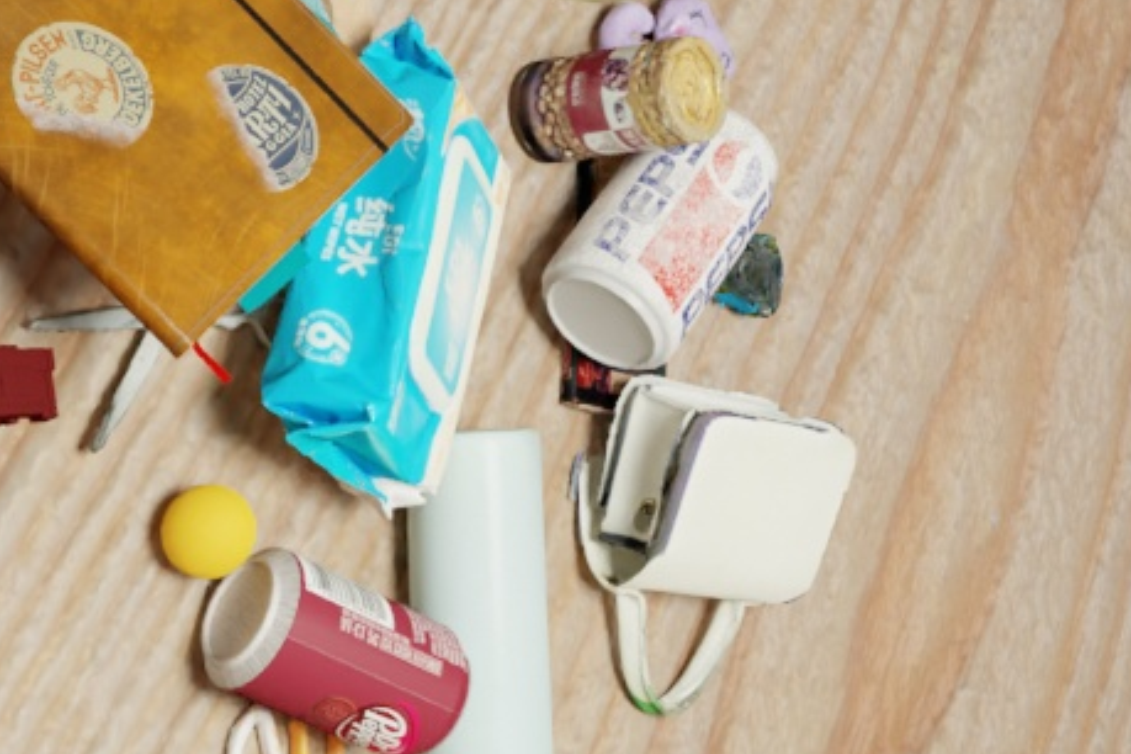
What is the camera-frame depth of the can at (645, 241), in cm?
117.6
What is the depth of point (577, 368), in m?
1.212
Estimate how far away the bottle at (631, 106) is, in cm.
116.5
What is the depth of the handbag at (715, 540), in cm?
121.3
